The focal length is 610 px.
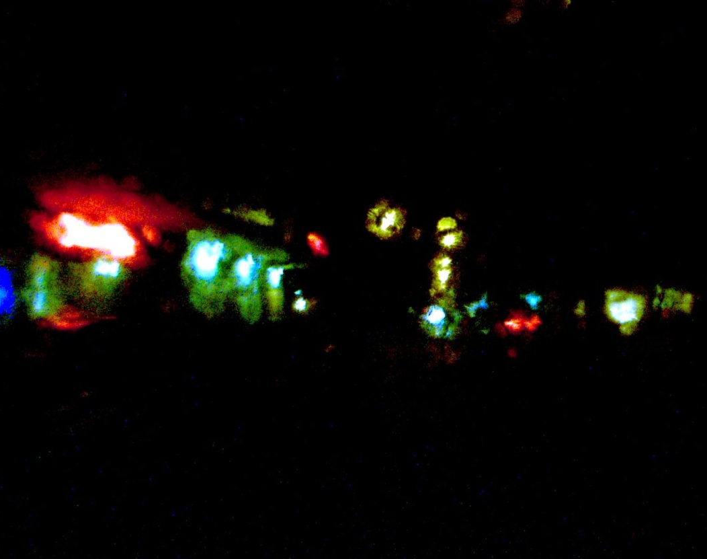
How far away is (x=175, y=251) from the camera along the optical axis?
17.6 m

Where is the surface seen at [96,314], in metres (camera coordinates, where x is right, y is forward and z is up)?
(-5.92, 15.38, -0.88)

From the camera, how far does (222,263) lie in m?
20.8

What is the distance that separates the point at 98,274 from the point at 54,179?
6050 millimetres

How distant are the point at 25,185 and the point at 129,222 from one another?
12.3ft

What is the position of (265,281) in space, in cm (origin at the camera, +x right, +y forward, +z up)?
(-346, 2593, -14)

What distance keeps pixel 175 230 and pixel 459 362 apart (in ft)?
31.9

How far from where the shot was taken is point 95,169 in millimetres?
11841

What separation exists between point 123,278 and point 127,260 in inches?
41.4

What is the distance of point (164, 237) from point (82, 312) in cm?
320

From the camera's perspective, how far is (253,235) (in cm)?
1754

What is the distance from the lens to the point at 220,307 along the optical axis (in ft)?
67.7

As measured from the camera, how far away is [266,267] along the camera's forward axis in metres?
25.1

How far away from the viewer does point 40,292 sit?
1283 centimetres

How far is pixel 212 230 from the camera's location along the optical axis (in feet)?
51.9

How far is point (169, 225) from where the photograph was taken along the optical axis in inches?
579

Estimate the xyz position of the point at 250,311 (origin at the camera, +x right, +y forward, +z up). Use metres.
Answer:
(-3.76, 23.76, -1.28)
